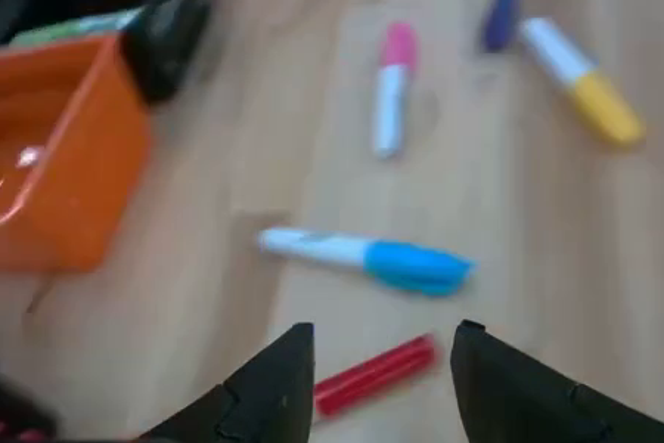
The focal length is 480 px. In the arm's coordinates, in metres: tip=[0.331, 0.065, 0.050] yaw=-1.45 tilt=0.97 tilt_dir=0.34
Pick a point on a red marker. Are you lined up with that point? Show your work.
Red marker: at (360, 383)
Going straight down, the gripper lands at: (430, 418)
Offset right in the image ≈ -0.022 m
Offset up in the image ≈ 0.012 m
Image right, in the arm's axes = (cos(yaw), sin(yaw)) = (cos(-1.45), sin(-1.45)) = (0.121, -0.993)
Image up, in the arm's axes = (-sin(yaw), cos(yaw)) = (0.993, 0.121)
Move = offset right × image right + offset up × image up = -0.022 × (0.121, -0.993) + 0.012 × (0.993, 0.121) = (0.009, 0.023) m
New position = tip + move = (0.331, 0.065) + (0.009, 0.023) = (0.340, 0.088) m
Length of the move = √(0.009² + 0.023²) = 0.025 m
Lined up (within 0.02 m)? 0.025 ≥ 0.02, so no
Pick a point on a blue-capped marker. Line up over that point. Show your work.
Blue-capped marker: at (413, 268)
Going straight down, the gripper lands at: (430, 418)
Offset right in the image ≈ 0.001 m
Offset up in the image ≈ 0.050 m
Image right, in the arm's axes = (cos(yaw), sin(yaw)) = (cos(-1.45), sin(-1.45)) = (0.121, -0.993)
Image up, in the arm's axes = (-sin(yaw), cos(yaw)) = (0.993, 0.121)
Move = offset right × image right + offset up × image up = 0.001 × (0.121, -0.993) + 0.050 × (0.993, 0.121) = (0.050, 0.005) m
New position = tip + move = (0.331, 0.065) + (0.050, 0.005) = (0.381, 0.070) m
Length of the move = √(0.050² + 0.005²) = 0.050 m
Lined up already (within 0.02 m)? 0.050 ≥ 0.02, so no
